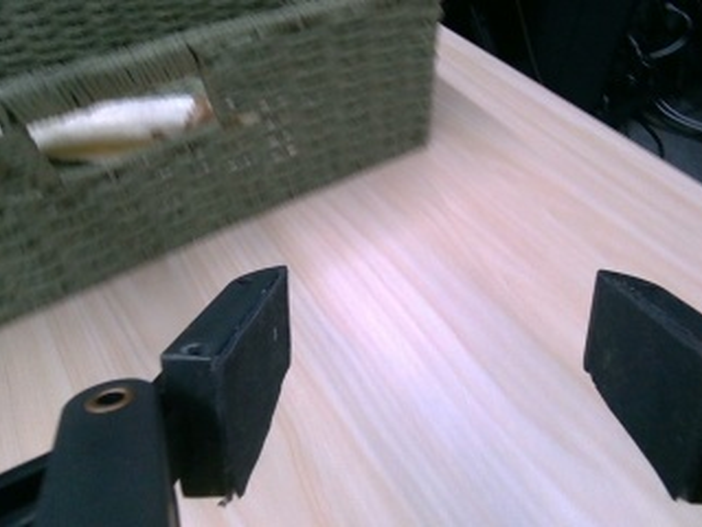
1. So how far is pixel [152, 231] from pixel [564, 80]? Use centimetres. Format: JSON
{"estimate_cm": 127.3}
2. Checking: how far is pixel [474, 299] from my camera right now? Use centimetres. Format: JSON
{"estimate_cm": 27.5}
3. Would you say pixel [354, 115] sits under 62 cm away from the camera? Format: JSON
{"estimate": true}
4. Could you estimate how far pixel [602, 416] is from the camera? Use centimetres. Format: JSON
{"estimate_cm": 23.0}
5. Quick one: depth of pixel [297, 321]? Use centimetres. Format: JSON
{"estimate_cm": 27.2}
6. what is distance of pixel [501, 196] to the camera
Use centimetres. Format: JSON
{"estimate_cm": 32.3}
